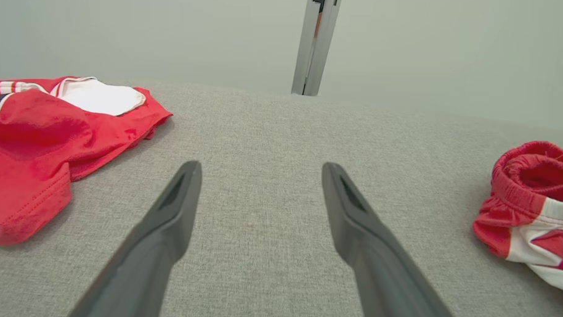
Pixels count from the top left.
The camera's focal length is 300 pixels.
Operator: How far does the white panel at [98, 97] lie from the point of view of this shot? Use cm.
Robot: Estimated at 34.5 cm.
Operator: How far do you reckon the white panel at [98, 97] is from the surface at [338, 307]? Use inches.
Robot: It comes to 13.5 in.
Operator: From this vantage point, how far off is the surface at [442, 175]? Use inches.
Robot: About 12.9 in from the camera.
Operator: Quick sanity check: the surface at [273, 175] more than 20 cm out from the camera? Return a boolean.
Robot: true
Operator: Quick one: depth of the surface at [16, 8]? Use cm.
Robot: Roughly 63.1 cm from the viewpoint.
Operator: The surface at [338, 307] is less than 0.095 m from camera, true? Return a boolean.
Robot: false
